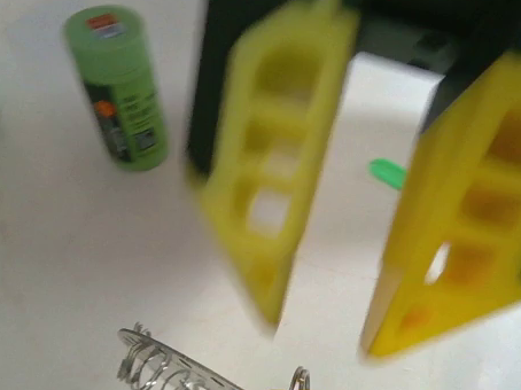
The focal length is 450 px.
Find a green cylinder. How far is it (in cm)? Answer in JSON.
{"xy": [105, 36], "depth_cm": 27.4}
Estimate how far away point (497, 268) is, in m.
0.081
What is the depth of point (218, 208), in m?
0.085
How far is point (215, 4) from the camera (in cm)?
7.4
